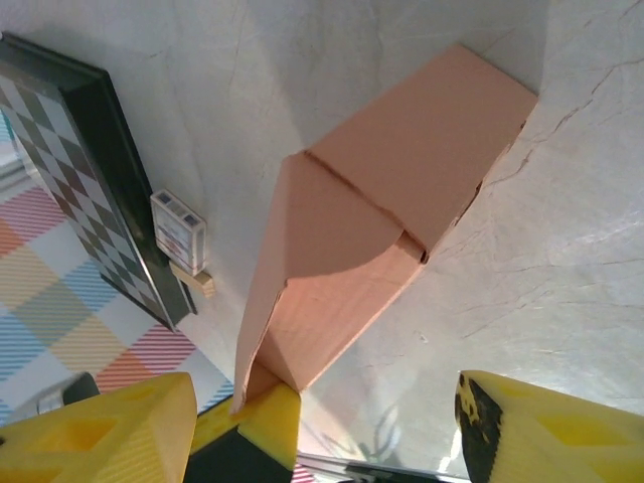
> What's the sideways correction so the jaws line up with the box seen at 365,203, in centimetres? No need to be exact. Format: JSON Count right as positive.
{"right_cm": 1}
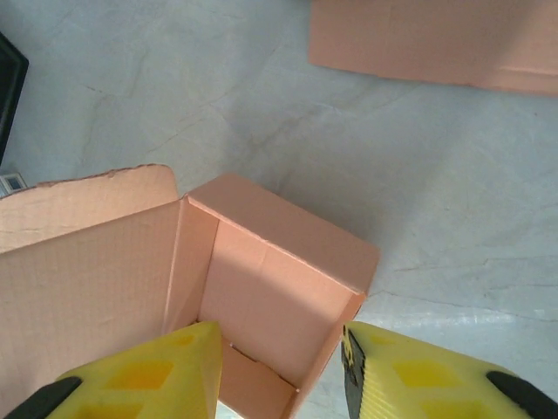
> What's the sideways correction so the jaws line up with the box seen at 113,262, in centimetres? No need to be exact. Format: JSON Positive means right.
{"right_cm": -8}
